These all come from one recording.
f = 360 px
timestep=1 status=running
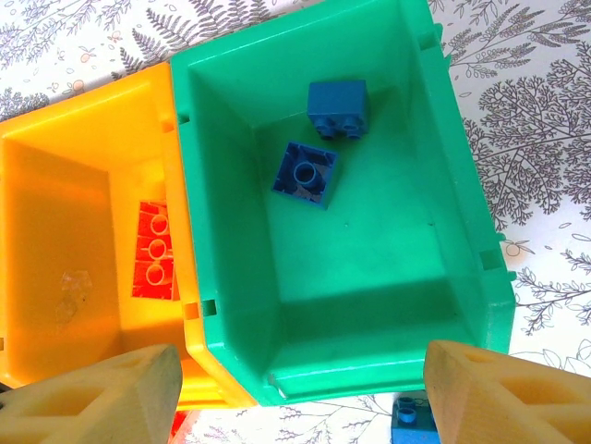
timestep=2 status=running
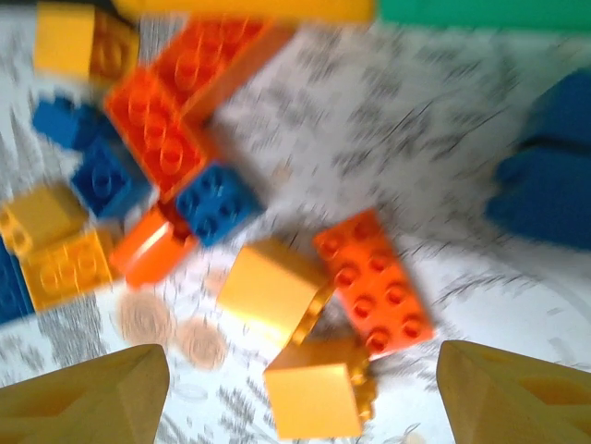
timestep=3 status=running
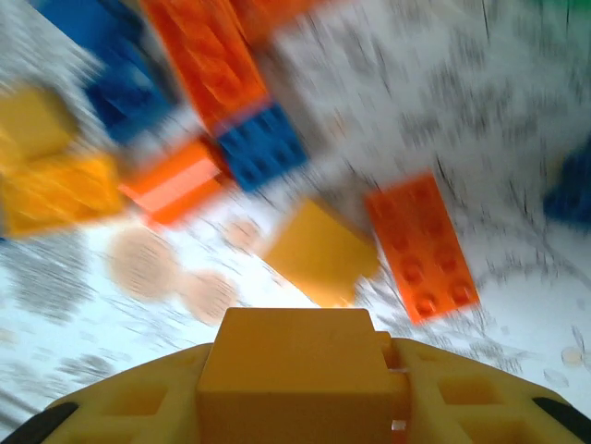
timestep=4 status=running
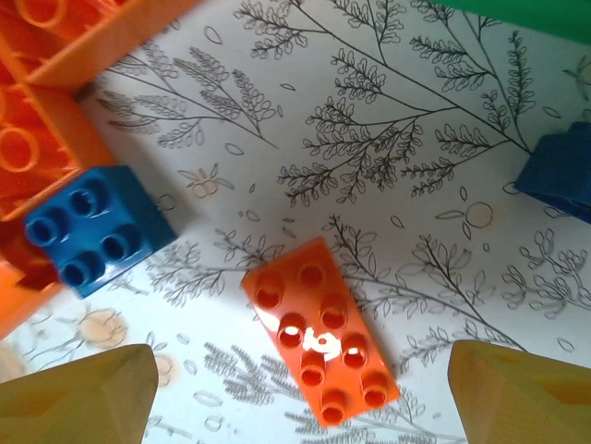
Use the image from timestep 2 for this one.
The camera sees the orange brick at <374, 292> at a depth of 16.2 centimeters.
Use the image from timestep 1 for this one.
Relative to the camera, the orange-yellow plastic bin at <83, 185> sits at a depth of 24.5 centimeters.
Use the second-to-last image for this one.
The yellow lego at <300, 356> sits 7.6 centimeters from the camera.
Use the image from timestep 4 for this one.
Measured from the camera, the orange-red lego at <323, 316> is 11.9 centimeters away.
